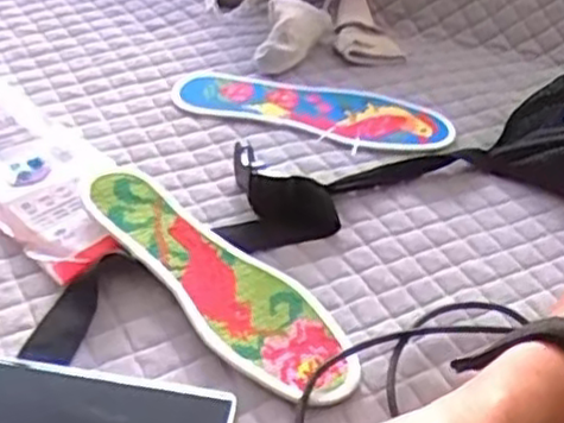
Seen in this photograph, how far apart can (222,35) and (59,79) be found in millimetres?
177

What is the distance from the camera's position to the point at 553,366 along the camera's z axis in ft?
0.961

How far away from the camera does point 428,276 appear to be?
1.850 feet

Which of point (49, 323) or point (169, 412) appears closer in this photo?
point (169, 412)

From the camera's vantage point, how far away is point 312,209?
0.583 meters

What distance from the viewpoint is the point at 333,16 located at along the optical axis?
839mm

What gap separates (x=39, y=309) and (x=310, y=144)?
0.268 m

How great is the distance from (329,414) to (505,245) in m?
0.211

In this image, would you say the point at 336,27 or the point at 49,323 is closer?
the point at 49,323

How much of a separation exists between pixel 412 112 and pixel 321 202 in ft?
0.593

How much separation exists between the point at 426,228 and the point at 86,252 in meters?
0.247

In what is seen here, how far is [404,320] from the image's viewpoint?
1.730ft

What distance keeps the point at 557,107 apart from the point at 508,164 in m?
0.075

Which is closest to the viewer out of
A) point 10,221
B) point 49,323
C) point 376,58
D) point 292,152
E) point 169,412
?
point 169,412

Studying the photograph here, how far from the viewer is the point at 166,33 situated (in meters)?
0.819

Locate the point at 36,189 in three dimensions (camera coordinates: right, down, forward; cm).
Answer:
(-17.8, -1.6, 59.4)

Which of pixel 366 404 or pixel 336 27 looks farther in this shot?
pixel 336 27

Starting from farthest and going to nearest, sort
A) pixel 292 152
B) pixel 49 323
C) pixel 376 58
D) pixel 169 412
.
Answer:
1. pixel 376 58
2. pixel 292 152
3. pixel 49 323
4. pixel 169 412

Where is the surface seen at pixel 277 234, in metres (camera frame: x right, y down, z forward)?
(-0.003, 0.016, 0.570)

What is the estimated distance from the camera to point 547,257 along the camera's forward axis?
591mm

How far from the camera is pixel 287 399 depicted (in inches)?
18.75

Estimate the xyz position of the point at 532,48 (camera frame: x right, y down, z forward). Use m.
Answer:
(0.262, -0.170, 0.836)

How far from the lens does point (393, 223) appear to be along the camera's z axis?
607mm
